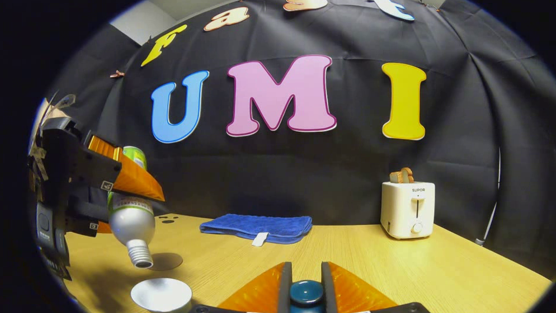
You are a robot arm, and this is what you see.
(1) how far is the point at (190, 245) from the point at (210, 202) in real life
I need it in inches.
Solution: Straight line: 11.9 in.
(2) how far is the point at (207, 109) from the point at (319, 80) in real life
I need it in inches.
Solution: Straight line: 16.8 in.
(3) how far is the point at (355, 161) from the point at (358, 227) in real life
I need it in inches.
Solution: Straight line: 10.4 in.
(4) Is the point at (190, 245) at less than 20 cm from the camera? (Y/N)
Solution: N.
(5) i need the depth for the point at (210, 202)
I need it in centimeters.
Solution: Approximately 73.5 cm.
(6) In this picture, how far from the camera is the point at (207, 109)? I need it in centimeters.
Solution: Around 68.8 cm.
